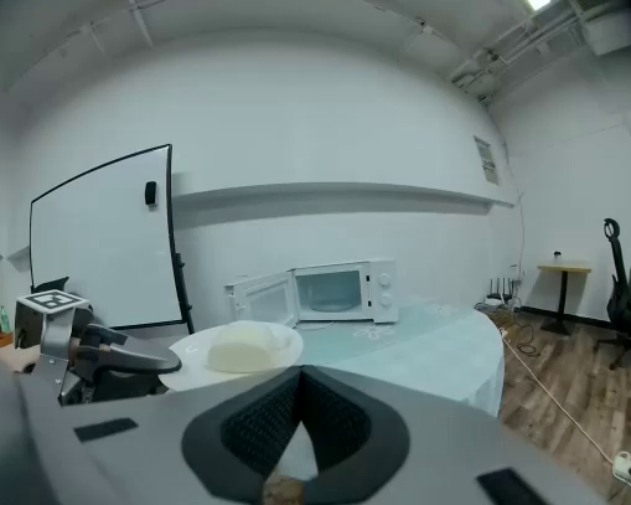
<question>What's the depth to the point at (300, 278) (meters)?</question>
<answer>Roughly 0.856 metres</answer>
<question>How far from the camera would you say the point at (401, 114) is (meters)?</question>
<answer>Roughly 1.337 metres</answer>
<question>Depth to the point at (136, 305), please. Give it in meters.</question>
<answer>Roughly 0.681 metres</answer>
